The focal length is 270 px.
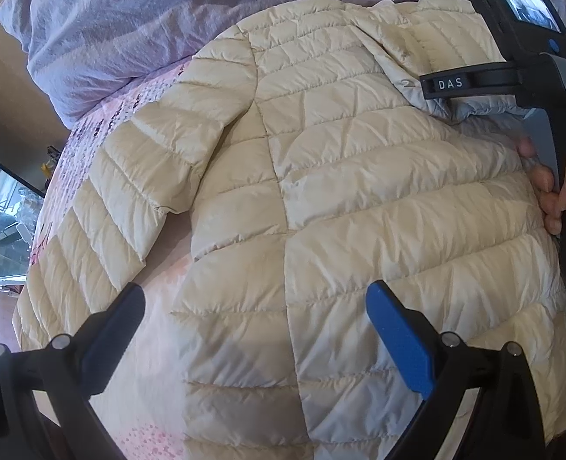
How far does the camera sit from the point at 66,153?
339 mm

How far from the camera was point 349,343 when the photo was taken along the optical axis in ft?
0.416

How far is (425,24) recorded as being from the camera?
222 millimetres

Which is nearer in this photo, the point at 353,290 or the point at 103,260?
the point at 353,290

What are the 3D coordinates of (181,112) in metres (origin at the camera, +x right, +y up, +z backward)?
(-0.098, 0.114, -0.229)

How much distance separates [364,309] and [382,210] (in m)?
0.056

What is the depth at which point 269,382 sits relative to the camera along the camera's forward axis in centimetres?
13.2

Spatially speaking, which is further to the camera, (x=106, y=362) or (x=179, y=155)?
(x=179, y=155)

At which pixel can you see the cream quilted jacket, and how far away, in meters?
[345, 197], 0.155 meters

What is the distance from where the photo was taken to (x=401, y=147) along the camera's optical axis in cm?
16.1

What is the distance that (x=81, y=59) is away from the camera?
26.8cm

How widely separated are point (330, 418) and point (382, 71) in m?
0.267

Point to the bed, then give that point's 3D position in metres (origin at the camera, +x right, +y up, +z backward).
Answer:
(154, 305), at (-0.104, -0.064, -0.196)

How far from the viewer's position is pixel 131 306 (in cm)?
9.0

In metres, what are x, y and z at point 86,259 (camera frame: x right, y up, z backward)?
(-0.195, -0.034, -0.214)

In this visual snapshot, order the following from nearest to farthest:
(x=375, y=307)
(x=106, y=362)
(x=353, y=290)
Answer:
(x=106, y=362) < (x=375, y=307) < (x=353, y=290)

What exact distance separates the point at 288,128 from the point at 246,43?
0.155 meters

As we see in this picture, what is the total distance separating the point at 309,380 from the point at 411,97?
212 millimetres

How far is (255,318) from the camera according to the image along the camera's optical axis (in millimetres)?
139
